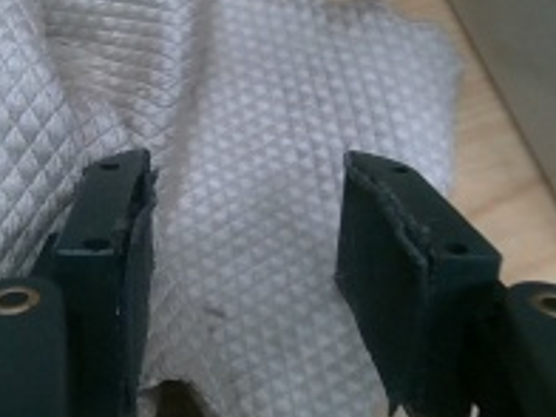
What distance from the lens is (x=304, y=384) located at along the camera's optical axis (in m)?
0.110

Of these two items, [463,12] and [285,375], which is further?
[463,12]

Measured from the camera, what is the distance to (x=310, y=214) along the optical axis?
0.395ft

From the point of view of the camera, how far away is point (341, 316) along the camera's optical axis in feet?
0.377

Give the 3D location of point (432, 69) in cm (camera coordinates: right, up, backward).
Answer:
(3.2, 3.0, -13.4)

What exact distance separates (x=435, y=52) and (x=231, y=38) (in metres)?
0.044

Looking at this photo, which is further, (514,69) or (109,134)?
(514,69)

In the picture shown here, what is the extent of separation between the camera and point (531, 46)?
4.76 inches

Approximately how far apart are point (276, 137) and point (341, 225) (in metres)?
0.028

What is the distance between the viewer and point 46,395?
0.054m

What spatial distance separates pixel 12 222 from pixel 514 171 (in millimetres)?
97

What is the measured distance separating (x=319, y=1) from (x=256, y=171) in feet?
0.142

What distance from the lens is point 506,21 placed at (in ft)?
0.411

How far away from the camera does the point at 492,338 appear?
7.3 centimetres

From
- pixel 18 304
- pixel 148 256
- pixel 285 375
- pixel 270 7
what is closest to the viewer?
pixel 18 304

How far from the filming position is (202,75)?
125 millimetres

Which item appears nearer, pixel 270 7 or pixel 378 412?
pixel 378 412

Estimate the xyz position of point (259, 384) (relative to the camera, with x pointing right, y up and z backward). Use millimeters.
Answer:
(-4, -30, -108)

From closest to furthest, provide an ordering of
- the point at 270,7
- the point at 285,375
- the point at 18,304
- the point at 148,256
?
the point at 18,304
the point at 148,256
the point at 285,375
the point at 270,7

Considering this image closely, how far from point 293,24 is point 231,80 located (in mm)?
20

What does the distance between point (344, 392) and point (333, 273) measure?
0.067 feet

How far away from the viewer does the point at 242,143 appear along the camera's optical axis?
0.400 feet

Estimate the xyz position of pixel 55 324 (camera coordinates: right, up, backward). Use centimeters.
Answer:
(-2.3, -1.2, -6.3)
